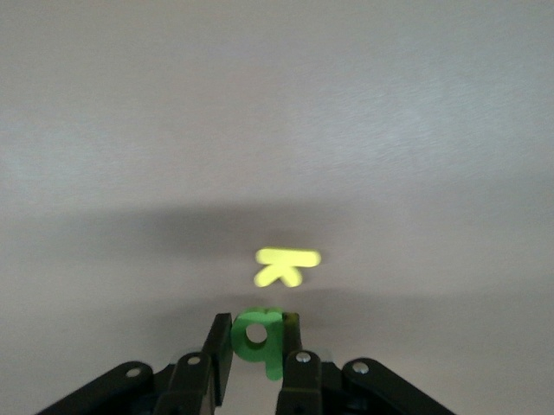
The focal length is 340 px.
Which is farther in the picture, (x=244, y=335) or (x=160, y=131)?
(x=160, y=131)

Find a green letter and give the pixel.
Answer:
[258, 338]

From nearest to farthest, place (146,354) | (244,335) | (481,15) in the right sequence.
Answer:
(244,335) < (481,15) < (146,354)

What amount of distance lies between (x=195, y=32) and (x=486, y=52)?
157 millimetres

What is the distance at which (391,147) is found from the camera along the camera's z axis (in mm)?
183

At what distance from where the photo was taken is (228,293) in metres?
0.197

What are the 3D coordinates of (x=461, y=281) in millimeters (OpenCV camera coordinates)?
(103, 41, 187)

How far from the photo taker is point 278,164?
0.188 meters

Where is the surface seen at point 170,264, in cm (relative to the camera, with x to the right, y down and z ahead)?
(-6.4, 3.3, 19.8)

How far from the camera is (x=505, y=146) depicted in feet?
0.586

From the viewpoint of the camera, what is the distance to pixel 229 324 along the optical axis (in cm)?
14.9

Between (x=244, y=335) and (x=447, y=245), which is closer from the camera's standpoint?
(x=244, y=335)

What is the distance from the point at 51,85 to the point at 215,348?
0.179 m

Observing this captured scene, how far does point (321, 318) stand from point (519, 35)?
0.186 m

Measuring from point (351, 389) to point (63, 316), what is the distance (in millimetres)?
187

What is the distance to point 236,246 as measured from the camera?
0.194 meters

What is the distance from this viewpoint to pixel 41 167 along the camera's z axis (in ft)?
0.651

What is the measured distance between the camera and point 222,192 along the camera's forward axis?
0.629ft
